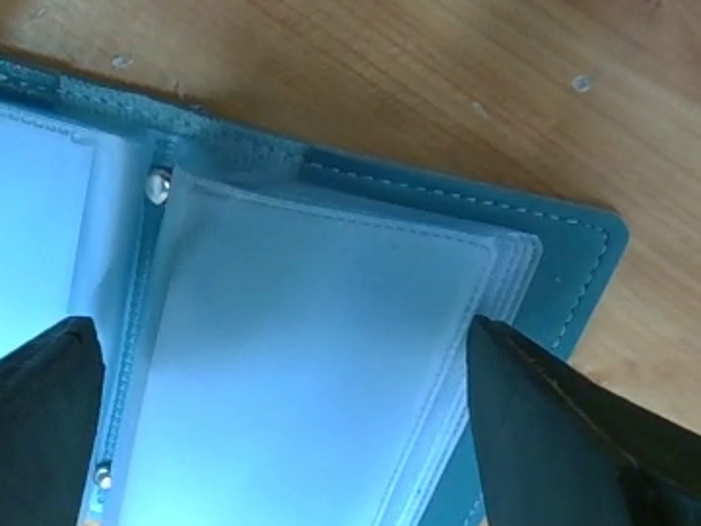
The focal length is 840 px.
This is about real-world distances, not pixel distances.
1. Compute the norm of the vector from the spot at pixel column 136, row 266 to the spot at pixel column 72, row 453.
36 millimetres.
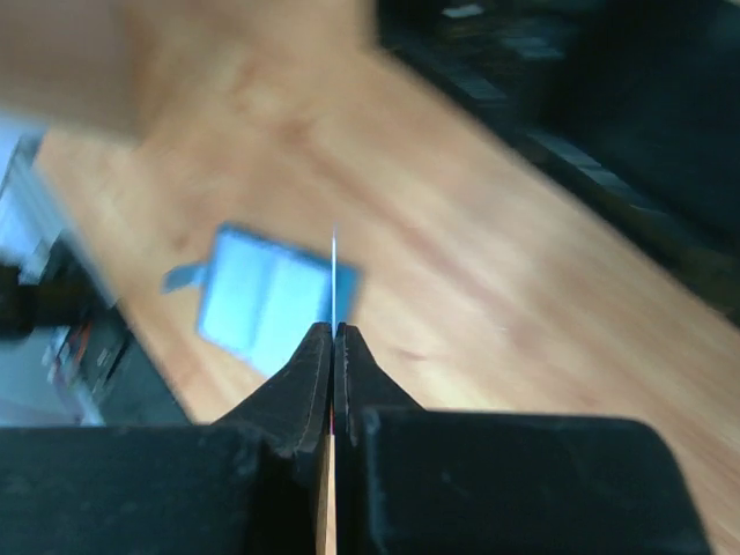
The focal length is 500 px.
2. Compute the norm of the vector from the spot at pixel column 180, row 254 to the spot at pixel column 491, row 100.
334 millimetres.
